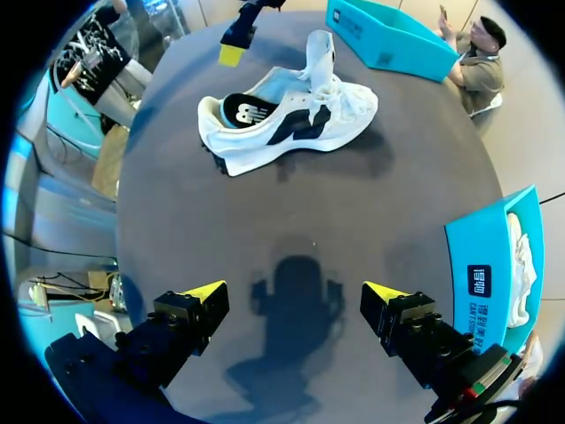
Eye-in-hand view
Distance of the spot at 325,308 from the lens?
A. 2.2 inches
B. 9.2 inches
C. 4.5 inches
B. 9.2 inches
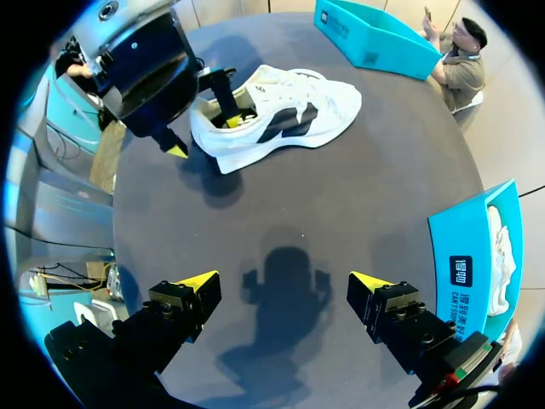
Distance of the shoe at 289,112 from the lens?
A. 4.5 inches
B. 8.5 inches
B. 8.5 inches
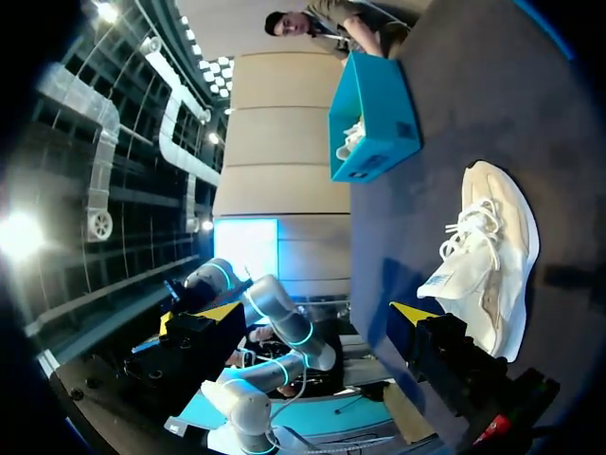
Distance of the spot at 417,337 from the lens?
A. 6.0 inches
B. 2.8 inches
B. 2.8 inches
